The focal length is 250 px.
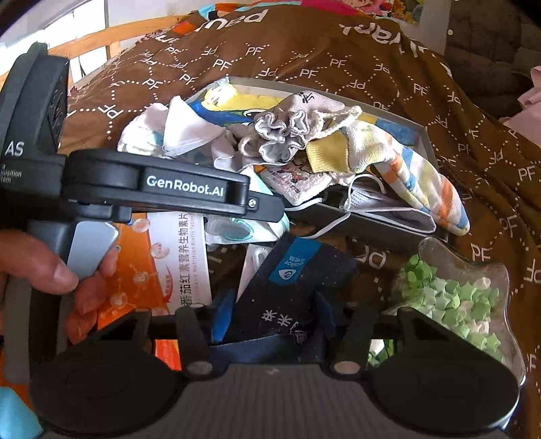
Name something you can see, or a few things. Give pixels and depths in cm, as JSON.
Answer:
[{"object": "box", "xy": [419, 135], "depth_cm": 32.6}, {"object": "bed", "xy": [338, 61], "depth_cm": 41.5}]

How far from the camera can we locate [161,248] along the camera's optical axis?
0.159 m

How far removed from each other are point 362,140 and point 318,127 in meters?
0.037

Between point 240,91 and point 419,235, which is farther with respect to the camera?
point 240,91

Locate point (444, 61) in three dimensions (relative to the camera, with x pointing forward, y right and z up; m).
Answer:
(0.384, 0.408, 0.413)

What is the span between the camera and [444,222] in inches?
7.17

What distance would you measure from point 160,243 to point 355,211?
0.482 feet

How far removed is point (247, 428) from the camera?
3.7cm

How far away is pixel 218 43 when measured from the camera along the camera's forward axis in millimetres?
430

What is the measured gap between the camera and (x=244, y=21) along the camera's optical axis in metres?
0.452

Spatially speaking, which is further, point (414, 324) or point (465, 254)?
point (465, 254)

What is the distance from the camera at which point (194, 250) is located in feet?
0.550

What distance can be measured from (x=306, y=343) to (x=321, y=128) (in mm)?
152

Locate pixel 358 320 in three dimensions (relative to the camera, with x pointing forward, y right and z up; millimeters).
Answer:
(79, 29, -29)

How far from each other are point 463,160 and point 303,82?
321mm

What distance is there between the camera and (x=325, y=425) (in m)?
0.038

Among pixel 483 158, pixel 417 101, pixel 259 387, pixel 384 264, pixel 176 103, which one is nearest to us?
pixel 259 387

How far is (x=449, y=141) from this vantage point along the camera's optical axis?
34.8 centimetres
